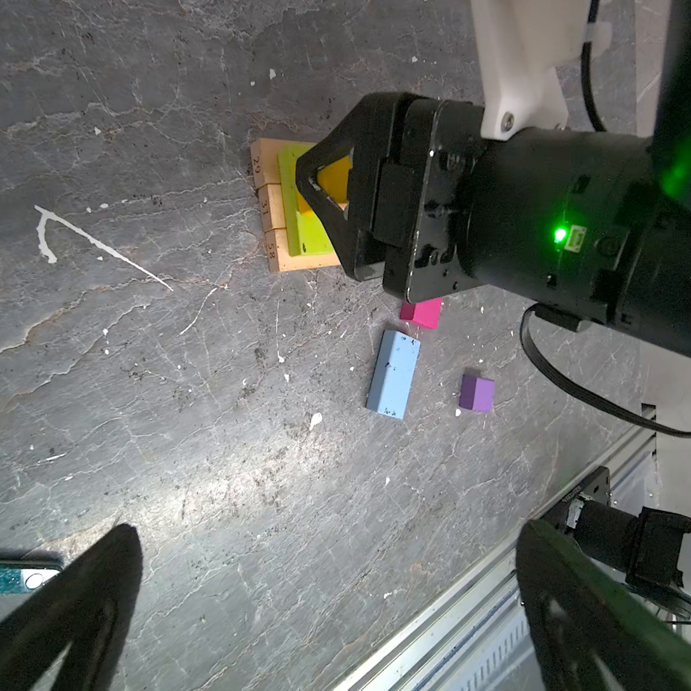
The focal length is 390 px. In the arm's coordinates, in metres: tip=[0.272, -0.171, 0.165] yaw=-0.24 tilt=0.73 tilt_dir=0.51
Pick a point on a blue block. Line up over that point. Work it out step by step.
Blue block: at (390, 387)
Spot straight below the gripper: (176, 423)
Gap right in the picture ≈ 0.153 m
Gap up in the picture ≈ 0.010 m
Picture right, in the arm's axes = (cos(yaw), sin(yaw)) = (cos(-0.24), sin(-0.24)) = (0.971, -0.238)
Picture up, in the arm's axes = (-sin(yaw), cos(yaw)) = (0.238, 0.971)
Move = gap right × picture right + gap up × picture up = 0.153 × (0.971, -0.238) + 0.010 × (0.238, 0.971) = (0.151, -0.027) m
Goal = tip + move = (0.272, -0.171) + (0.151, -0.027) = (0.423, -0.198) m
Length of the move = √(0.151² + (-0.027)²) = 0.153 m
Lined up already (within 0.02 m)? 0.153 ≥ 0.02, so no
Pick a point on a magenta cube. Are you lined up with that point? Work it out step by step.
Magenta cube: at (421, 315)
Spot straight below the gripper: (176, 423)
Gap right in the picture ≈ 0.183 m
Gap up in the picture ≈ 0.061 m
Picture right, in the arm's axes = (cos(yaw), sin(yaw)) = (cos(-0.24), sin(-0.24)) = (0.971, -0.238)
Picture up, in the arm's axes = (-sin(yaw), cos(yaw)) = (0.238, 0.971)
Move = gap right × picture right + gap up × picture up = 0.183 × (0.971, -0.238) + 0.061 × (0.238, 0.971) = (0.192, 0.016) m
Goal = tip + move = (0.272, -0.171) + (0.192, 0.016) = (0.464, -0.155) m
Length of the move = √(0.192² + 0.016²) = 0.193 m
Lined up (within 0.02 m)? 0.193 ≥ 0.02, so no
